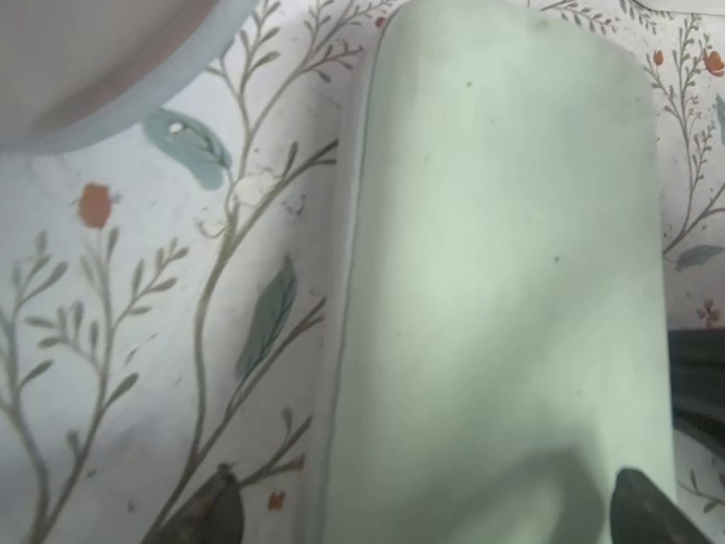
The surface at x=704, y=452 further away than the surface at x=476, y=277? yep
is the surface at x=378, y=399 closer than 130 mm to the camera yep
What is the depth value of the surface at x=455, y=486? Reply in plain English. The surface at x=455, y=486 has a depth from the camera of 95 mm.
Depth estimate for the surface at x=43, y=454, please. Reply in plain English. The range from the camera to the surface at x=43, y=454 is 112 mm.
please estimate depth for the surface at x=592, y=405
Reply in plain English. From the viewpoint of this photo, the surface at x=592, y=405 is 103 mm away.
